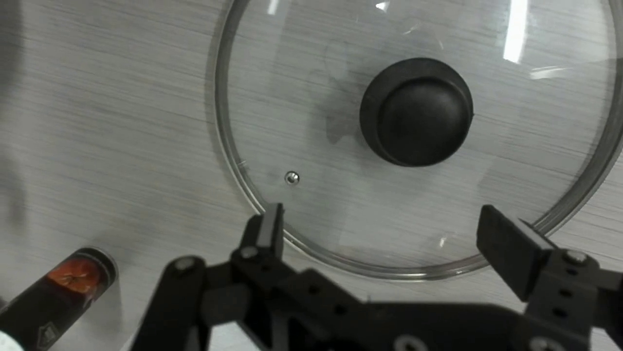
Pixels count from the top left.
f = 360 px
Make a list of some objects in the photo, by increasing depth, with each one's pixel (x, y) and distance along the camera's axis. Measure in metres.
1. glass pot lid: [382, 131]; 0.184 m
2. black cylindrical container: [36, 319]; 0.234 m

